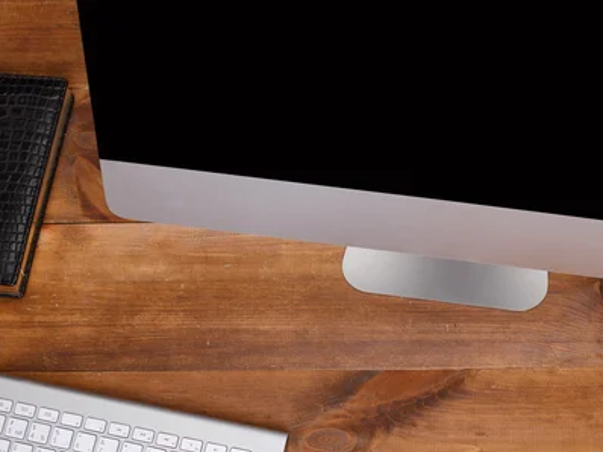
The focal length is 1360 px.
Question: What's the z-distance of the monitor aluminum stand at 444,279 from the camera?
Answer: About 1.20 metres.

